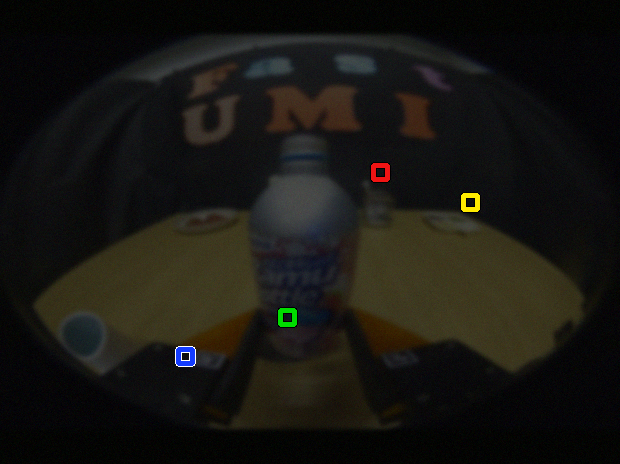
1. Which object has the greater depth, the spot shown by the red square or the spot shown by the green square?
spot shown by the red square
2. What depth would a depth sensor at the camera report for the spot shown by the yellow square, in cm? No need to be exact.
73
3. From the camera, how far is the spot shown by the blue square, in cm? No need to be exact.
6
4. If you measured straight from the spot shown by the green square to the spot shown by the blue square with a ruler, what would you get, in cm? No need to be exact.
7
